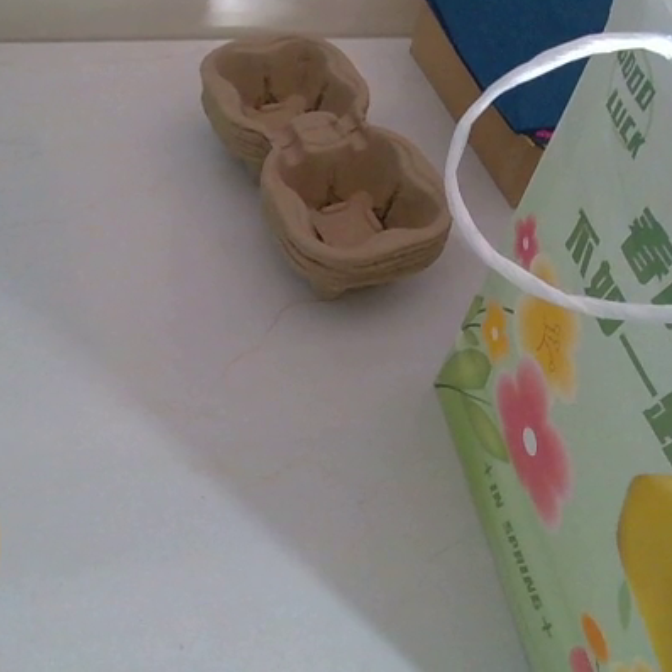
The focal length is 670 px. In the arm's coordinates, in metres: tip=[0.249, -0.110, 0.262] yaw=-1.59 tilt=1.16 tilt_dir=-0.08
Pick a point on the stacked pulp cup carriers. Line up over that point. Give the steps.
Stacked pulp cup carriers: pixel (327, 165)
Going straight down, the gripper lands: below the picture
Error right in the picture ~ 0.041 m
Error up in the picture ~ 0.292 m
Picture right, in the arm's axes = (cos(yaw), sin(yaw)) = (cos(-1.59), sin(-1.59)) = (-0.019, -1.000)
Picture up, in the arm's axes = (-sin(yaw), cos(yaw)) = (1.000, -0.019)
Move = error right * picture right + error up * picture up = 0.041 * (-0.019, -1.000) + 0.292 * (1.000, -0.019) = (0.291, -0.047) m
Target = tip + move = (0.249, -0.110) + (0.291, -0.047) = (0.540, -0.157) m
Distance to move = sqrt(0.291**2 + (-0.047)**2) = 0.295 m
Already lined up (within 0.02 m)? 0.295 >= 0.02, so no
